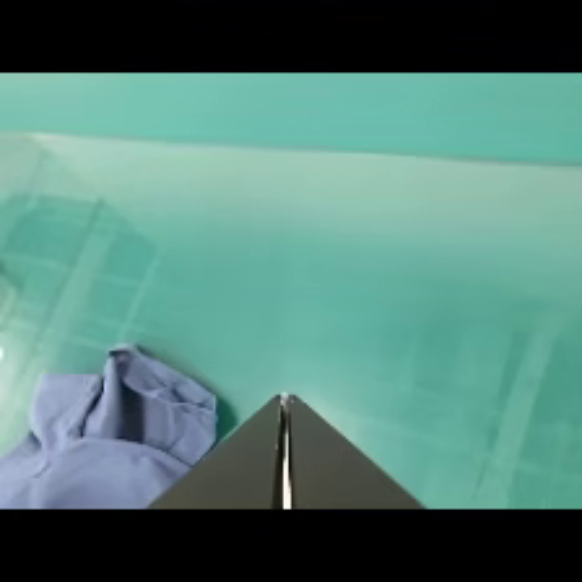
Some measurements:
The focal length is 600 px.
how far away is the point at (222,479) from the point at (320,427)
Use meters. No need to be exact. 0.04 meters.
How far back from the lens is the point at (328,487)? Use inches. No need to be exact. 4 inches.
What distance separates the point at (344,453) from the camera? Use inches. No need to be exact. 5 inches.
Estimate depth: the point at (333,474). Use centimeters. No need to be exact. 12 centimeters.
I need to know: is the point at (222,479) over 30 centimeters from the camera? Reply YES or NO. NO.
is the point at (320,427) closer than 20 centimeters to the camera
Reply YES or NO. YES.
